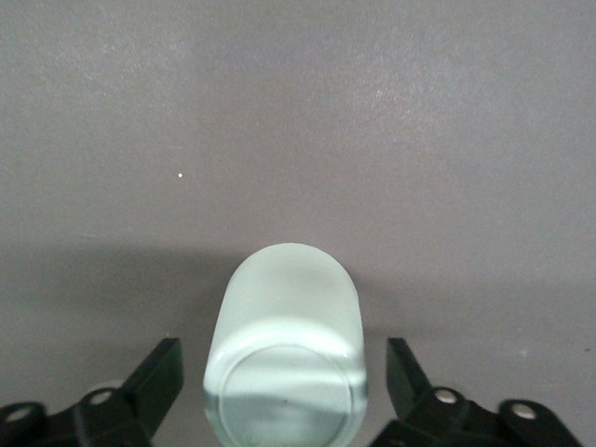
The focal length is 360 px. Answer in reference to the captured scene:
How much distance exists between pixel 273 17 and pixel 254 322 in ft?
0.500

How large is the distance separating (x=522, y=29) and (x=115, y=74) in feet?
0.698

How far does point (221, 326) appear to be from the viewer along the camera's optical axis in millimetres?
139

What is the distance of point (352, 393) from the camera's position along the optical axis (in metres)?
0.116

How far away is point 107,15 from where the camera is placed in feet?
0.596

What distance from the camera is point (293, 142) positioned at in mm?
191

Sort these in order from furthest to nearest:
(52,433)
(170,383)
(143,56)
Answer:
1. (143,56)
2. (170,383)
3. (52,433)

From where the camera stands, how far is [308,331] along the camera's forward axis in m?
0.114

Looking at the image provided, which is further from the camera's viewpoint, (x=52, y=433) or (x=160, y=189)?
(x=160, y=189)

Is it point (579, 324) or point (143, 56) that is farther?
point (579, 324)

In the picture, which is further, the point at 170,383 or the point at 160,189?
the point at 160,189

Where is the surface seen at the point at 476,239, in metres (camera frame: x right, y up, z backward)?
(0.097, -0.008, -0.199)

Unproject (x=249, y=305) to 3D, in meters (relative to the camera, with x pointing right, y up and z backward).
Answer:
(-0.020, -0.031, -0.137)

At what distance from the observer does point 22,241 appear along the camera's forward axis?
0.639 feet

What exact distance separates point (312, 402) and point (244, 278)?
7.1cm

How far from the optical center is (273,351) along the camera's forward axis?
0.114 metres

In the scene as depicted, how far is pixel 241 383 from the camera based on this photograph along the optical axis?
11.6 centimetres

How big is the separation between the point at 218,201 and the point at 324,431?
0.122 metres

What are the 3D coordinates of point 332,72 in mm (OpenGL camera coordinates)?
(17, 79, -187)

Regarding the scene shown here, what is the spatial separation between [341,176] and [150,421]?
138mm

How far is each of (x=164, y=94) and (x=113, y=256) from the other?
9.2 cm

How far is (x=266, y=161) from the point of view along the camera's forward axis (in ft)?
0.629

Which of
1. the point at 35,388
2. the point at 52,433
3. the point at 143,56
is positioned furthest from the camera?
the point at 35,388
